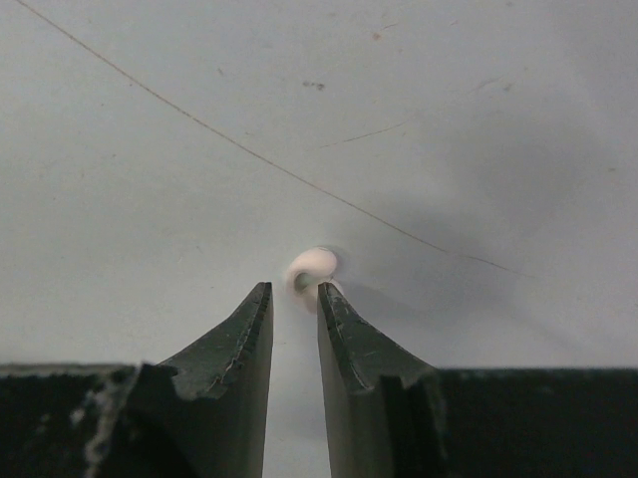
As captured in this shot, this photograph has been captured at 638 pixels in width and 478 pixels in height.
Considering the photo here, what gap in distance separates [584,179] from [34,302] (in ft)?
0.797

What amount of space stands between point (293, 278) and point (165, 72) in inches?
3.49

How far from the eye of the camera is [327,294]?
0.420 ft

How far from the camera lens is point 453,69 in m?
0.160

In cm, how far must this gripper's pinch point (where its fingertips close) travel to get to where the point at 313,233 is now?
2.8

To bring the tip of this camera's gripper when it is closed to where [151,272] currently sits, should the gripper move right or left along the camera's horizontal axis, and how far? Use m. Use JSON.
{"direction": "left", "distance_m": 0.050}

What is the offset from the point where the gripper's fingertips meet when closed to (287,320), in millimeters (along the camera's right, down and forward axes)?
(-5, 17, 32)

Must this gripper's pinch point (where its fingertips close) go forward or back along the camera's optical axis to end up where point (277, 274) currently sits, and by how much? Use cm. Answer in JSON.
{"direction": "forward", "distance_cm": 2.0}

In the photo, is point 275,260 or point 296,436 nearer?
point 275,260

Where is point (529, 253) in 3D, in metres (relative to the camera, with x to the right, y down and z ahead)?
(0.107, 0.007, 0.224)

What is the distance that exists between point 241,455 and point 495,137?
6.41 inches

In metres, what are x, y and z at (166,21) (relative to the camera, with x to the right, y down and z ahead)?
(-0.043, -0.061, 0.117)

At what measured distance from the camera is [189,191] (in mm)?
141

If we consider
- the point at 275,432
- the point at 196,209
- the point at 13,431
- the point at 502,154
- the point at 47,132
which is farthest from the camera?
the point at 275,432

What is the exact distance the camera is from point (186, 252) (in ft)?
0.491

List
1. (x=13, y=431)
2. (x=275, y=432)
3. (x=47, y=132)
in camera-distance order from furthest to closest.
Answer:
(x=275, y=432) > (x=47, y=132) > (x=13, y=431)

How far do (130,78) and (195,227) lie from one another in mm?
52

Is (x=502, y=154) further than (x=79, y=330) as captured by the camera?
Yes

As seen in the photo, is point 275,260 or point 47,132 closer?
point 47,132

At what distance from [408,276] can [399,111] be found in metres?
0.076

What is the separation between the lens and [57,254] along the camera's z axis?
0.434 feet

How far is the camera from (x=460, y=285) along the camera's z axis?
214 mm

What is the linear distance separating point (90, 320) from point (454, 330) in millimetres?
173

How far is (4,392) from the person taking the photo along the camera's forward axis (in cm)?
3.2

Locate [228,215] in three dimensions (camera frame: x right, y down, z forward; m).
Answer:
(-0.032, -0.008, 0.150)

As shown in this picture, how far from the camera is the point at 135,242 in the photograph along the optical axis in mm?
141

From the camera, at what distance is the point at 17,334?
13.8 centimetres
